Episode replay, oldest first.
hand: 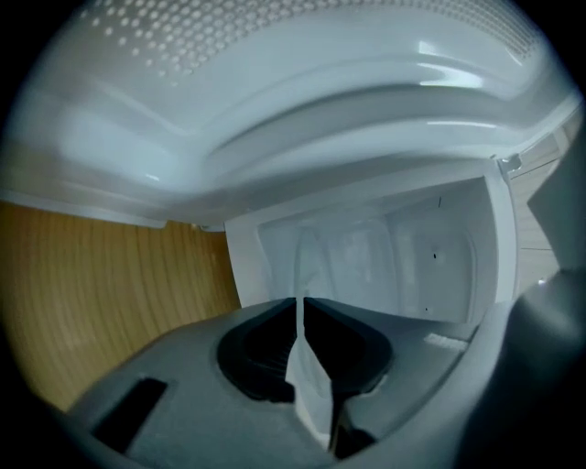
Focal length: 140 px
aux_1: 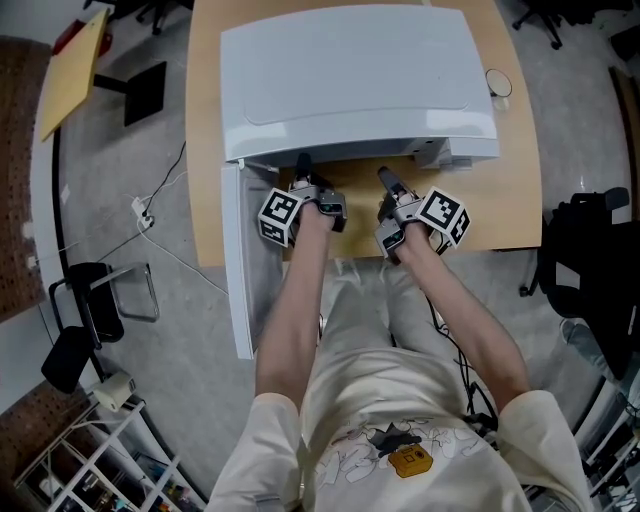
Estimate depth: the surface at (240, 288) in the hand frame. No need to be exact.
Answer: roughly 9 centimetres
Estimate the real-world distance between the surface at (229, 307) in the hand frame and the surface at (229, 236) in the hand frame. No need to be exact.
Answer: roughly 6 centimetres
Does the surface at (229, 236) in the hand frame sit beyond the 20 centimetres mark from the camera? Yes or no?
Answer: no
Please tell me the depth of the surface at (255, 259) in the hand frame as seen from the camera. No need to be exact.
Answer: roughly 9 centimetres
